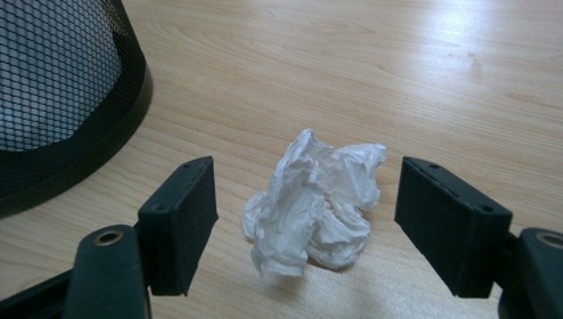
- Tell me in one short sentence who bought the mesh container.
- The photo can't show who bought the mesh container.
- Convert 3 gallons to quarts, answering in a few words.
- 12 quarts
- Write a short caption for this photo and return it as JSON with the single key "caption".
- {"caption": "An open gripper over a crumpled white tissue on a wood-grain surface, beside a black mesh container"}
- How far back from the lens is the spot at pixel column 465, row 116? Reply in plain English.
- It's 191 mm away.
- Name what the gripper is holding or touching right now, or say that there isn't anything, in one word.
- Nothing
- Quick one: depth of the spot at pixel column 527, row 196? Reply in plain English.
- 153 mm, roughly.
